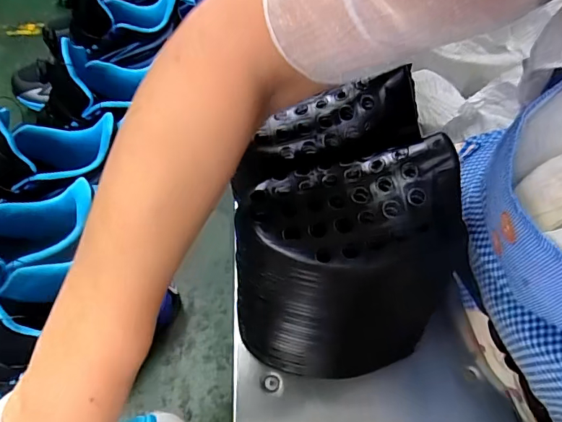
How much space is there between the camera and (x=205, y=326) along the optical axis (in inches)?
17.73

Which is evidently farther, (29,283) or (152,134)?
(29,283)

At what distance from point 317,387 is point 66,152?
367mm

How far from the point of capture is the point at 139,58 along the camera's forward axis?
0.609 metres

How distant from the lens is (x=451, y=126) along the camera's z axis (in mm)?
655

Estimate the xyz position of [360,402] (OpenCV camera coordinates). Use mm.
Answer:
(68, 164, 378)

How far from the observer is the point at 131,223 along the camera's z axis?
21.2 centimetres

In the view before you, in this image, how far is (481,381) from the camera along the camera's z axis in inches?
15.12

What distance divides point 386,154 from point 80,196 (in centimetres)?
28.3

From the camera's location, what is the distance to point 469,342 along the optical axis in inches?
16.24

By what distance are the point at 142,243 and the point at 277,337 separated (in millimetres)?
170

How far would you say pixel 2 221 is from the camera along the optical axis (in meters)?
0.416

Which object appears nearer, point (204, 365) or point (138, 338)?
point (138, 338)

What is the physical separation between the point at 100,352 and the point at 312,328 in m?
0.155

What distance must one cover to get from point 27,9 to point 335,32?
2.686 ft

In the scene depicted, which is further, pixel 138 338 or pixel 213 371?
pixel 213 371

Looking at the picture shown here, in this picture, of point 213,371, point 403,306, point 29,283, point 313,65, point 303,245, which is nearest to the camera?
point 313,65

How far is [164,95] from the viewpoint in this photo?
21.3cm

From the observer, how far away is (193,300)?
0.466 meters

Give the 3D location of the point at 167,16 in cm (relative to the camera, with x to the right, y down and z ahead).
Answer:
(-15.5, -26.5, 60.3)

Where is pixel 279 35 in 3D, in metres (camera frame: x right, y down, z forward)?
(-0.001, -0.079, 0.200)

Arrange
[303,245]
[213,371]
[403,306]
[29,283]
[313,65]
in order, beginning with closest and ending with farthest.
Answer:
1. [313,65]
2. [303,245]
3. [403,306]
4. [29,283]
5. [213,371]

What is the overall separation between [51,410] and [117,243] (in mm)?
88
